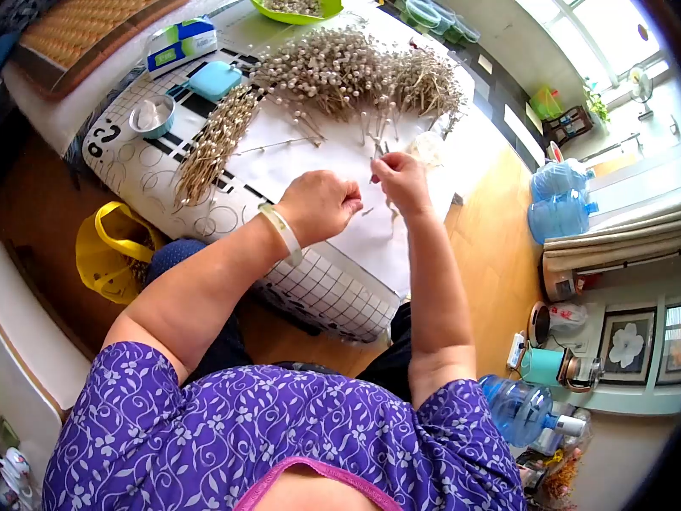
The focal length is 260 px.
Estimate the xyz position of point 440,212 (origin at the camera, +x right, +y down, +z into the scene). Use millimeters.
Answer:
(402, -167, 986)

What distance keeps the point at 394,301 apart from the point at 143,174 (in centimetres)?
46.9

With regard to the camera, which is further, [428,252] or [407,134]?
[407,134]

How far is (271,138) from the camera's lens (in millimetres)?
388

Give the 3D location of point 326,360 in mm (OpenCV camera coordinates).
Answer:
(-40, 342, 808)

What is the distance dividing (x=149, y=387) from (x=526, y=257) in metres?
1.67

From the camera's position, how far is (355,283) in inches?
16.03

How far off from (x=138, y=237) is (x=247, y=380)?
23.03 inches

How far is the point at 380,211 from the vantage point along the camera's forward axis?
1.437 feet

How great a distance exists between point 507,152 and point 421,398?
1.60 meters

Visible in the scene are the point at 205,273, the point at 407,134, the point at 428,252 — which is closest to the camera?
the point at 205,273

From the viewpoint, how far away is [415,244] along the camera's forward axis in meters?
0.34

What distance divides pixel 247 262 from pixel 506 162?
5.240 ft

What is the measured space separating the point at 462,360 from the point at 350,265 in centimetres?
21.9

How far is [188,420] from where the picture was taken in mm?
145

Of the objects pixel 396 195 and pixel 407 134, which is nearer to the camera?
pixel 396 195

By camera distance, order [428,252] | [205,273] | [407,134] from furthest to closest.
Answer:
1. [407,134]
2. [428,252]
3. [205,273]

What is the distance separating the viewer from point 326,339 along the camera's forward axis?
31.79 inches

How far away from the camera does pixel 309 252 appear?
0.39m

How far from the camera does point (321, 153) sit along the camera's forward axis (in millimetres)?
415

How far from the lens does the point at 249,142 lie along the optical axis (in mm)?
376

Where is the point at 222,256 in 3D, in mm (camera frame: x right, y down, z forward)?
(-112, 2, 233)
